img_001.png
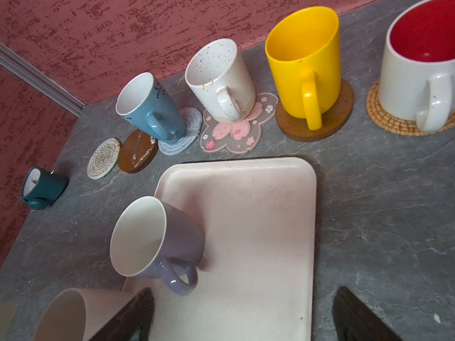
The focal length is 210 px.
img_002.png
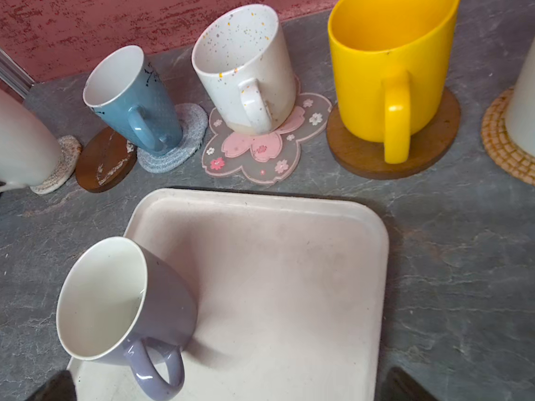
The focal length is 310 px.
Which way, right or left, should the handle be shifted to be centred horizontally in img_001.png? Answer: left
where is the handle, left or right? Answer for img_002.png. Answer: left
